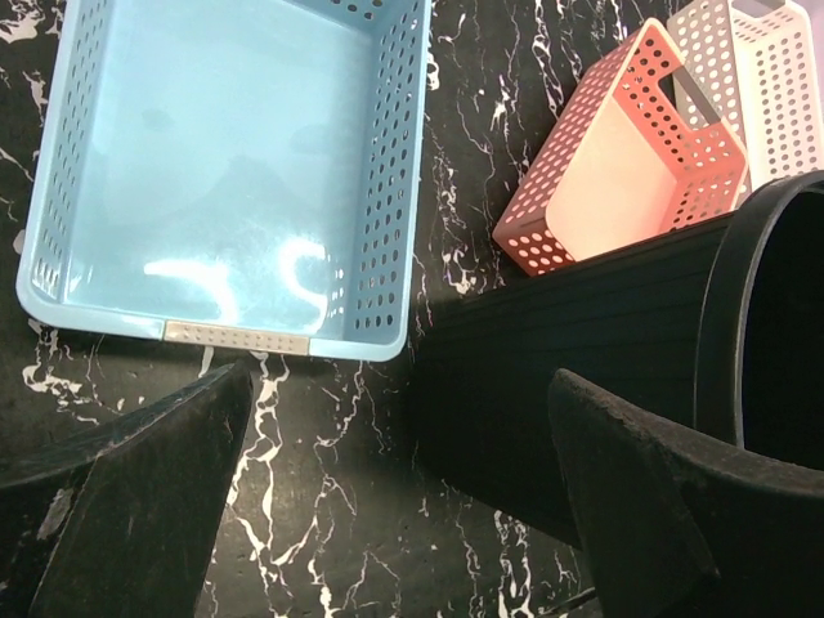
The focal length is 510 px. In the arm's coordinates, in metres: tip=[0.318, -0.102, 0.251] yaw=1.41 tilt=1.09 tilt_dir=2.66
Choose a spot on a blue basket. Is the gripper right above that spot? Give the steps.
Blue basket: at (224, 200)
Where the gripper would land: (226, 375)
Error right in the image ≈ -0.008 m
Error up in the image ≈ 0.124 m
Image right, in the arm's axes = (cos(yaw), sin(yaw)) = (cos(1.41), sin(1.41)) = (0.160, 0.987)
Image up, in the arm's axes = (-sin(yaw), cos(yaw)) = (-0.987, 0.160)
Move = error right × image right + error up × image up = -0.008 × (0.160, 0.987) + 0.124 × (-0.987, 0.160) = (-0.124, 0.012) m
Goal = tip + move = (0.318, -0.102) + (-0.124, 0.012) = (0.194, -0.090) m
Distance to move = √((-0.124)² + 0.012²) = 0.125 m
Lined up (within 0.02 m)? 0.125 ≥ 0.02, so no
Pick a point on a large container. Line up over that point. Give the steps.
Large container: at (697, 321)
Where the gripper would land: (226, 375)
Error right in the image ≈ 0.134 m
Error up in the image ≈ 0.024 m
Image right, in the arm's axes = (cos(yaw), sin(yaw)) = (cos(1.41), sin(1.41)) = (0.160, 0.987)
Image up, in the arm's axes = (-sin(yaw), cos(yaw)) = (-0.987, 0.160)
Move = error right × image right + error up × image up = 0.134 × (0.160, 0.987) + 0.024 × (-0.987, 0.160) = (-0.002, 0.136) m
Goal = tip + move = (0.318, -0.102) + (-0.002, 0.136) = (0.316, 0.034) m
Distance to move = √((-0.002)² + 0.136²) = 0.136 m
Lined up before the move (within 0.02 m)? 0.136 ≥ 0.02, so no
